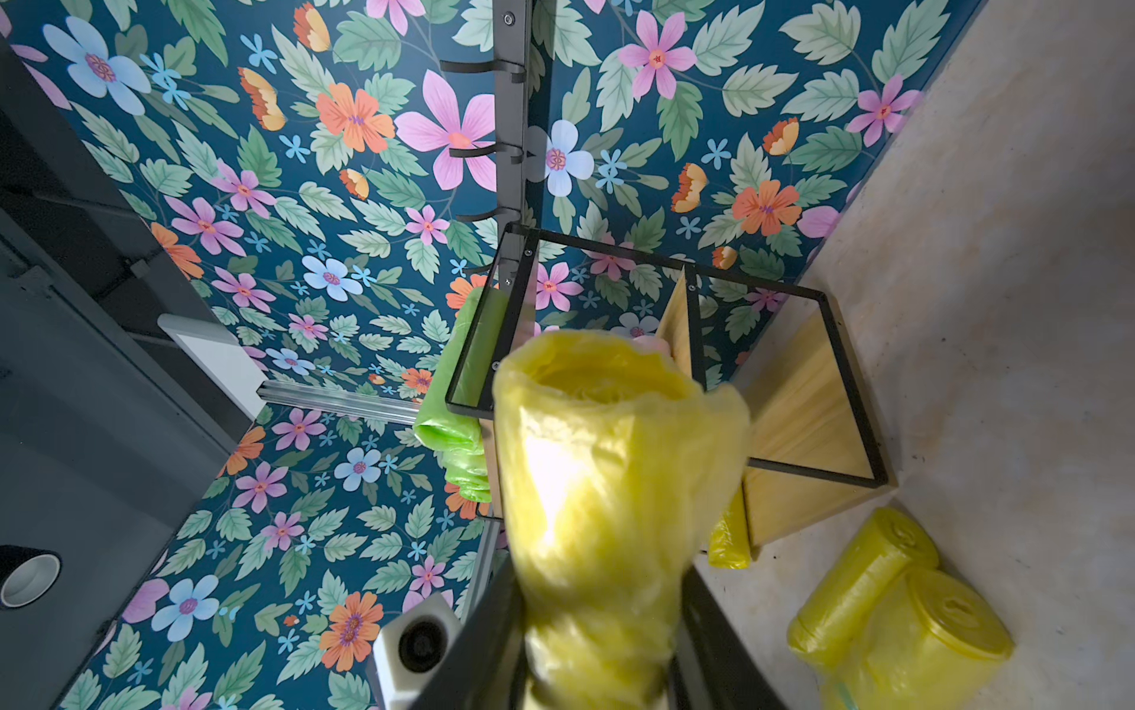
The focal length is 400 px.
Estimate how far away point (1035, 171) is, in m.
0.262
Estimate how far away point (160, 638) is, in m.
0.616
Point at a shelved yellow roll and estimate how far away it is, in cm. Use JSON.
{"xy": [620, 447], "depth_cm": 6.7}
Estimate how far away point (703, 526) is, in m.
0.078
